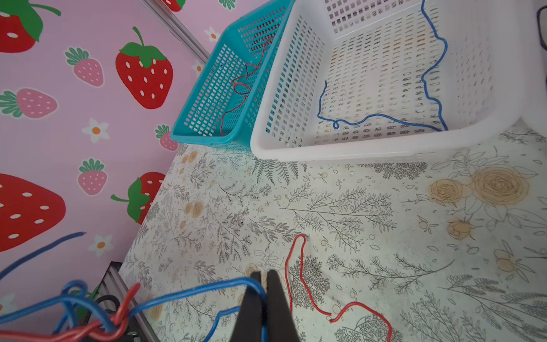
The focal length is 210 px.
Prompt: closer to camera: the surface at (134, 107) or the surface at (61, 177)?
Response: the surface at (61, 177)

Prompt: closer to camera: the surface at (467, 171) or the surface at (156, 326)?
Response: the surface at (467, 171)

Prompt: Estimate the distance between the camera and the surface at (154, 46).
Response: 655 millimeters

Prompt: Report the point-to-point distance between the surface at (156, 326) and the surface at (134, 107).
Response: 560 millimeters

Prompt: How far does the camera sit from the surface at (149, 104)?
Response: 663 millimeters

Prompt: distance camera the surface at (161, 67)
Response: 680 millimeters

